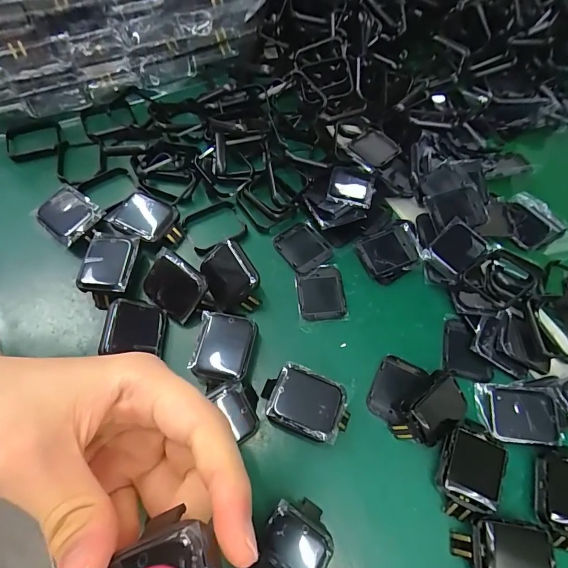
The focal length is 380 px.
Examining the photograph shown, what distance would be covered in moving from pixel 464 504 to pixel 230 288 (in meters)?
0.19

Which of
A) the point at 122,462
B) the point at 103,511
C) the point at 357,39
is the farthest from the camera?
the point at 357,39

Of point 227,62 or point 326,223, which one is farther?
point 227,62

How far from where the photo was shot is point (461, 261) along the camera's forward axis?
28.2 cm

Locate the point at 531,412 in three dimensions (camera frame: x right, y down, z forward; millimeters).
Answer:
(150, 78, 230)

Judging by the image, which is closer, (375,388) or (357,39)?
(375,388)

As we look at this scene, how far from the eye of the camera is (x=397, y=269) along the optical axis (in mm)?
275

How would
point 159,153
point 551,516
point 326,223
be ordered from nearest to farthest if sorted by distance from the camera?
point 551,516 < point 326,223 < point 159,153

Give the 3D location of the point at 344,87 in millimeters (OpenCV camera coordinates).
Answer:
(51, -166, 319)

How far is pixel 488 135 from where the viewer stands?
1.182ft

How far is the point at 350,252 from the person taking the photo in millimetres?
284

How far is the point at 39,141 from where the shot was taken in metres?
0.33

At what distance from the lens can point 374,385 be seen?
243 mm

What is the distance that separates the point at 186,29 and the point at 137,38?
0.135 ft

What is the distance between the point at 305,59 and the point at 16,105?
249 mm

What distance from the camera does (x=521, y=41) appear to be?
36.7 cm

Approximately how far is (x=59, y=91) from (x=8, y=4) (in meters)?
0.07

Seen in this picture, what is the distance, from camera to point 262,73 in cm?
34.0

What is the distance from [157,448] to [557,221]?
1.113 ft

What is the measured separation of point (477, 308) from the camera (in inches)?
10.03

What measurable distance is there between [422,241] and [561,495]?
173mm

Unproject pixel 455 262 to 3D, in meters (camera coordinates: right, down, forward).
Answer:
(0.127, -0.016, 0.281)

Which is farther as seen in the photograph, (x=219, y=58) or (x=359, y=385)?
(x=219, y=58)
